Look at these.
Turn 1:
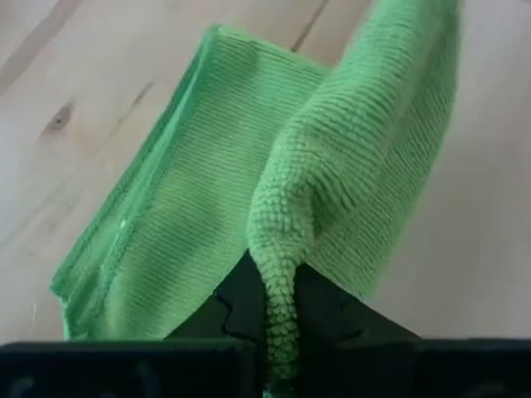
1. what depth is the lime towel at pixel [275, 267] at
Approx. 9.1 centimetres.
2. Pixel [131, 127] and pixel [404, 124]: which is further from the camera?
Pixel [131, 127].
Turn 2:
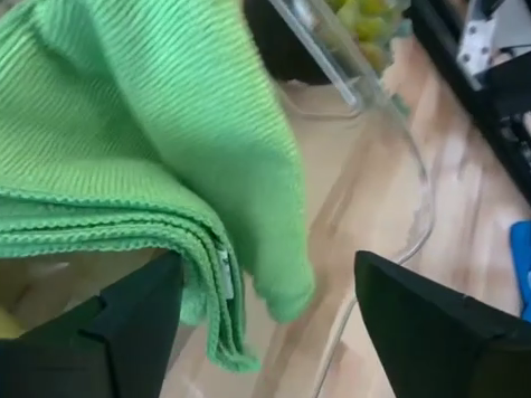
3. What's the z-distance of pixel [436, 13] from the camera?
Approx. 39.7 centimetres.
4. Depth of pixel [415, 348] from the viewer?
Approx. 7.9 centimetres.
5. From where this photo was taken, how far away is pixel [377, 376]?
Approx. 27.1 centimetres.
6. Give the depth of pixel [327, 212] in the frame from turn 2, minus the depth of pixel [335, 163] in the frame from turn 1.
15.9 centimetres.
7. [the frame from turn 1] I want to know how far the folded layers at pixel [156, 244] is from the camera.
Approx. 14.0 centimetres.
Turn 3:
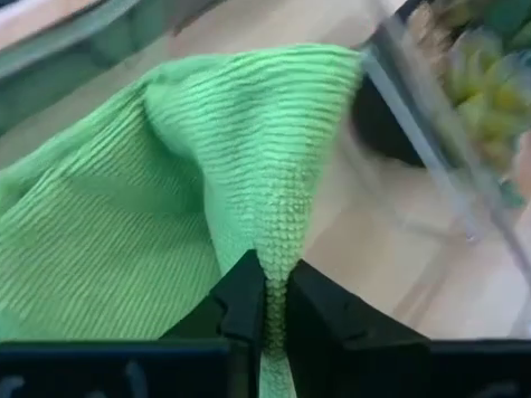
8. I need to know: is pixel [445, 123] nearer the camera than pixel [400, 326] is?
No.
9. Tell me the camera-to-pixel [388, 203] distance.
Approx. 24.4 centimetres.
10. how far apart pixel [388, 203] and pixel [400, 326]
Approx. 18.8 centimetres.
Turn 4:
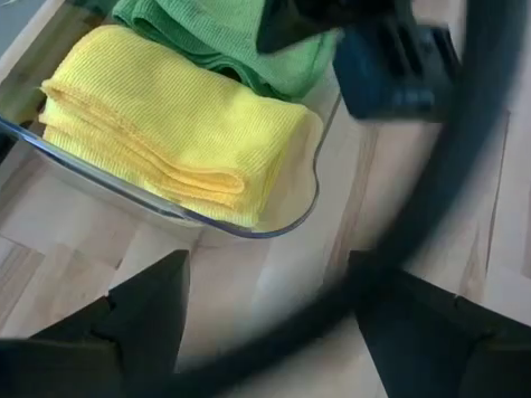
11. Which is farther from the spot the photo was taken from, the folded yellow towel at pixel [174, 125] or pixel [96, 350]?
The folded yellow towel at pixel [174, 125].
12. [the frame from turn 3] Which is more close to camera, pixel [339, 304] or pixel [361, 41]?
Pixel [339, 304].
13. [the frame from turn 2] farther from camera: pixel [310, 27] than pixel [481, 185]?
No.
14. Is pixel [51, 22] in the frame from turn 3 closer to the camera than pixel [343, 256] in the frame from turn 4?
Yes.
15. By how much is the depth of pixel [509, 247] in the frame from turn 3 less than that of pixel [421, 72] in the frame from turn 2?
8.5 centimetres.
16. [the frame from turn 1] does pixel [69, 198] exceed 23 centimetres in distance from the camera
No.
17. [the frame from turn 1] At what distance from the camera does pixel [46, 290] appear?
Approx. 14.2 centimetres.
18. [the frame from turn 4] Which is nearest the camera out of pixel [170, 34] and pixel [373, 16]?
Pixel [373, 16].
